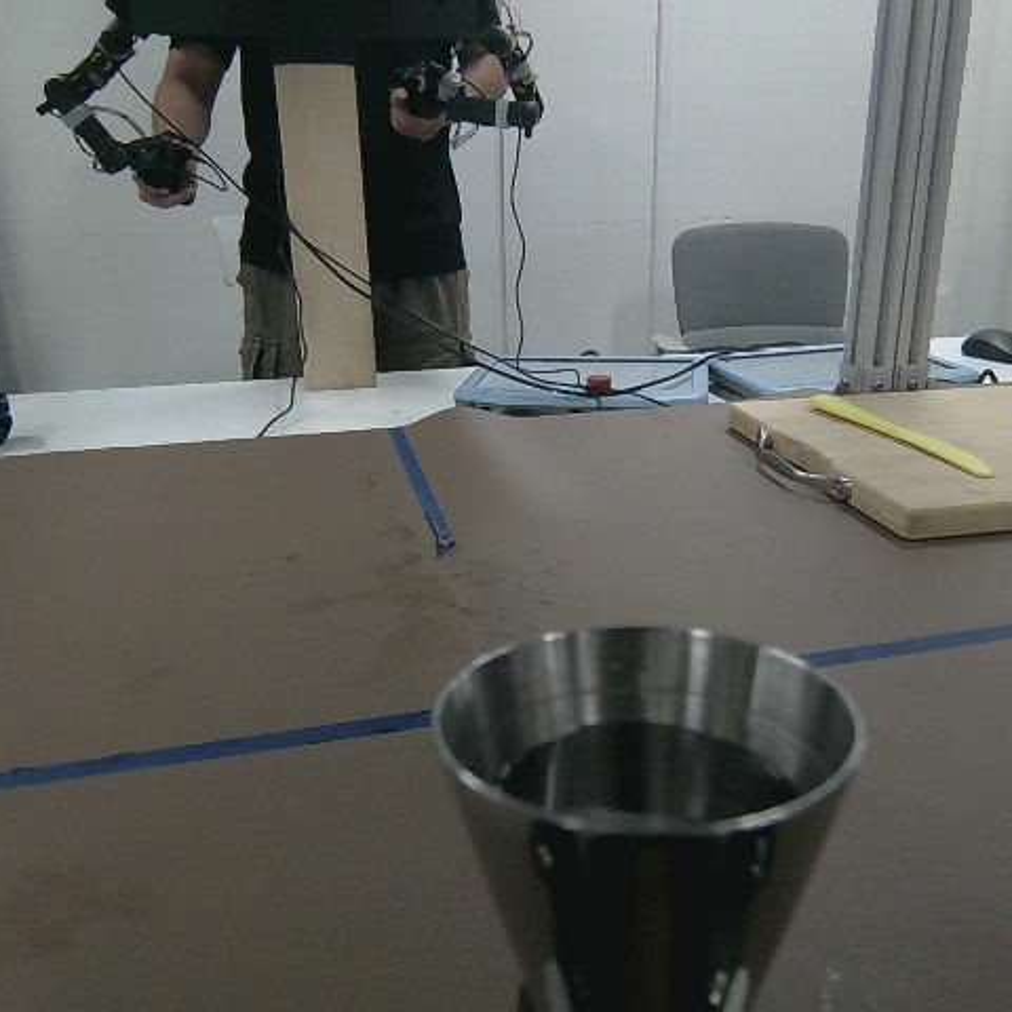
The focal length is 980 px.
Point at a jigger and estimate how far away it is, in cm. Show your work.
Position in the image: (690, 865)
Edges: (464, 820), (831, 820)
Size in the image = 831 - 464 = 367 px
True size: about 6.4 cm
Depth = focal length * true size / size in the image = 980 * 6.4 / 367 = 17.1 cm
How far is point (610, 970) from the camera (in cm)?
16.5
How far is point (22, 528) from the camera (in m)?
0.540
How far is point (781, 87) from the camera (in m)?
2.668
